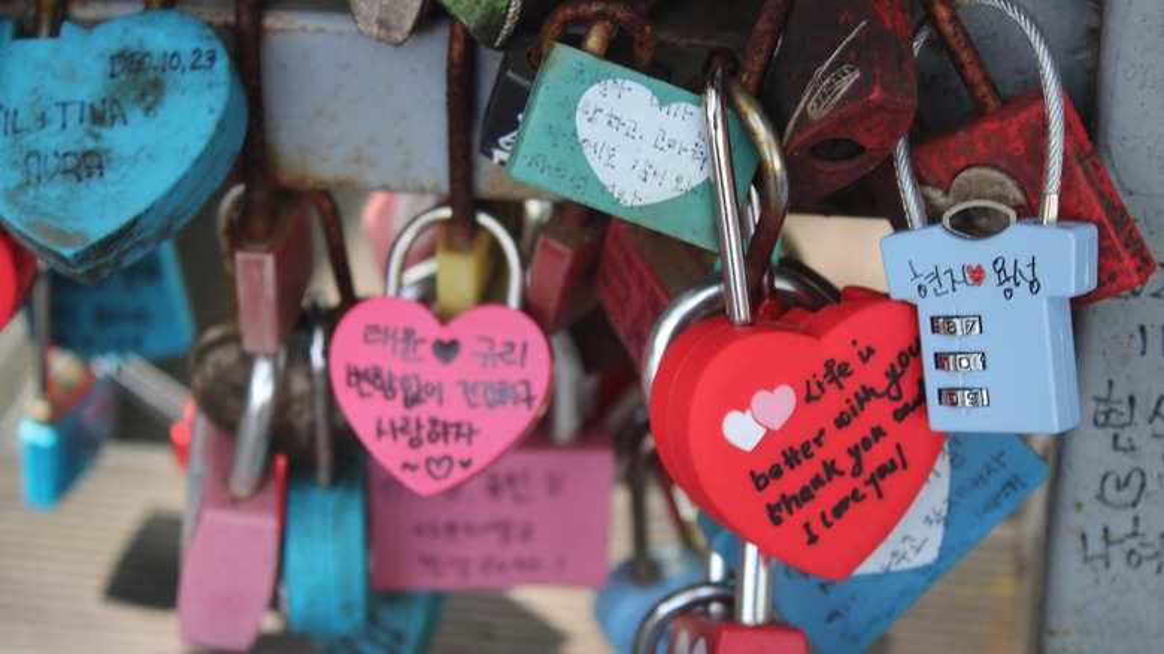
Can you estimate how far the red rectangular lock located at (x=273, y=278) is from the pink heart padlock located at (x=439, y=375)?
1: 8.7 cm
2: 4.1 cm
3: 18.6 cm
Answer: 2
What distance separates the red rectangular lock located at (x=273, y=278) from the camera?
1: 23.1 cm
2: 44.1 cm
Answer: 2
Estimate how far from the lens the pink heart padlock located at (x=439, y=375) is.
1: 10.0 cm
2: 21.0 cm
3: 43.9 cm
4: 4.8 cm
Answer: 3
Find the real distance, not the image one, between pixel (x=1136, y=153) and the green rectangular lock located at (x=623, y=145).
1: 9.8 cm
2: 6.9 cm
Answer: 1
